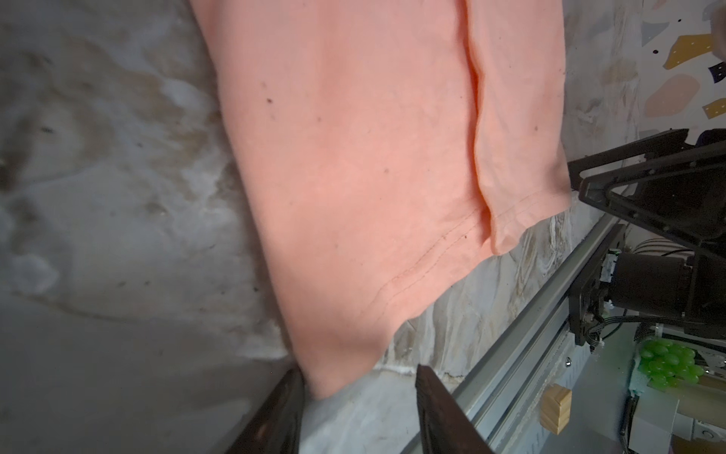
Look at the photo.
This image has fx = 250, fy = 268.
1. Length of the straight line joining the point at pixel (354, 177) and pixel (450, 297)?
around 9.4 centimeters
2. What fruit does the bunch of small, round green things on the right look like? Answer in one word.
Grapes
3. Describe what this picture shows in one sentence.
A piece of salmon-pink fabric lies on a grey marbled surface, with dark gripper fingers at the bottom edge and another dark gripper-like device near its right side.
4. Would you say pixel (450, 297) lies more than 30 centimeters from where the camera is?
no
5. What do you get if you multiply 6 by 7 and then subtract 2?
You get 40.
